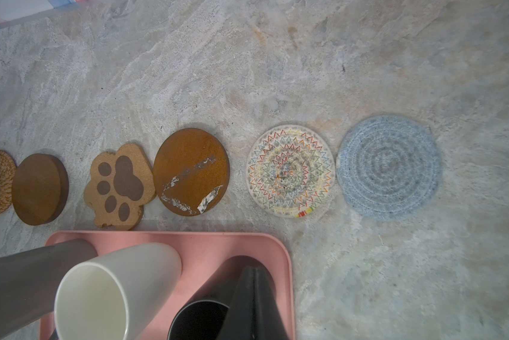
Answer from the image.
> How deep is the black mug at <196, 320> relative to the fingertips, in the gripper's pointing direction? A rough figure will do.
5 centimeters.
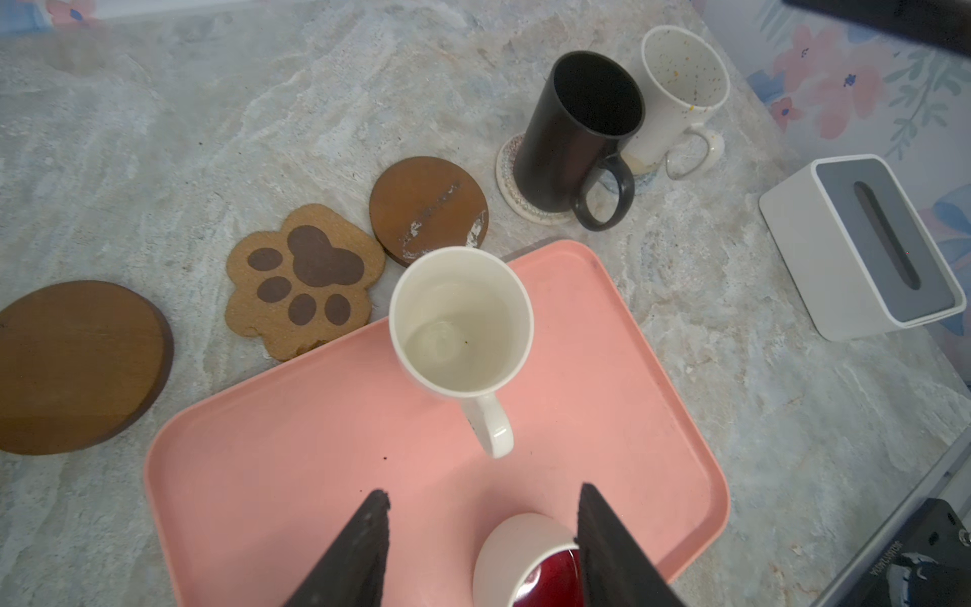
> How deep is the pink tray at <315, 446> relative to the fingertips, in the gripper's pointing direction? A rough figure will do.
11 centimeters.
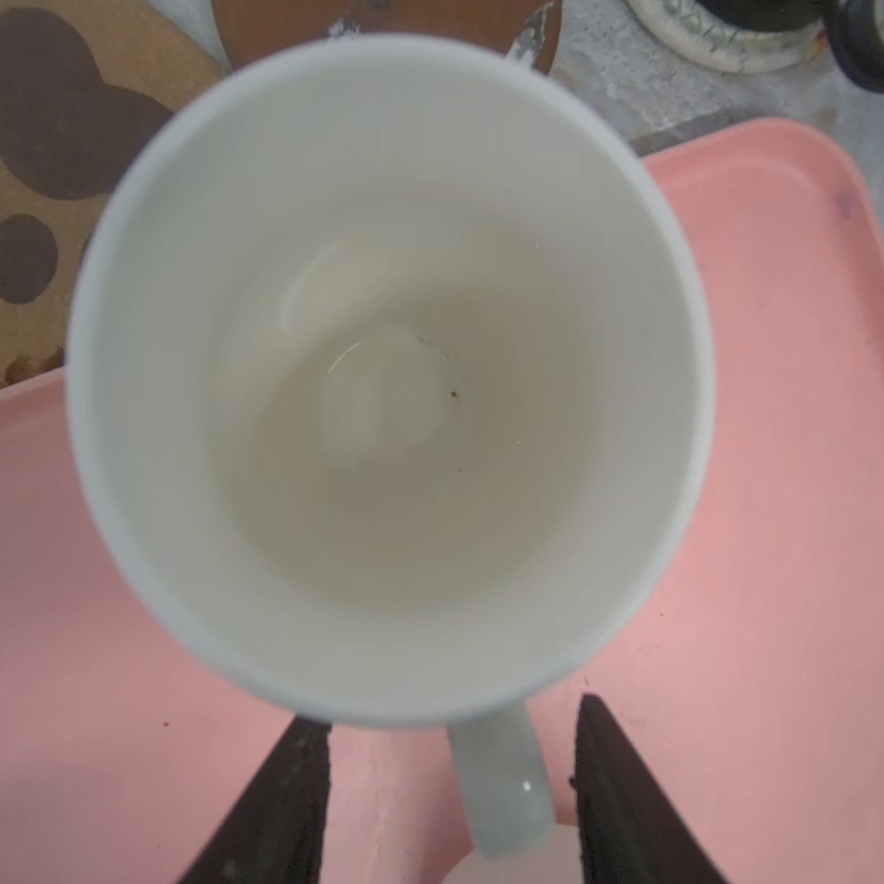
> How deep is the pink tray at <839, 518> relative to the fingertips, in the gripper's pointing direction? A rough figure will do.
8 centimeters.
